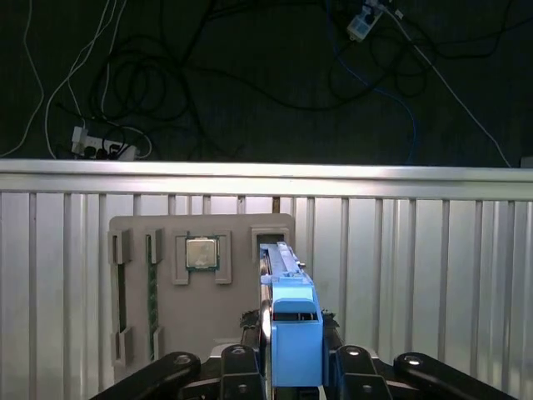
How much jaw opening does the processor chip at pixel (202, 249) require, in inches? That'd be about 1.3 in.
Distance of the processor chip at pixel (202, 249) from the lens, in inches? About 14.0 in from the camera.
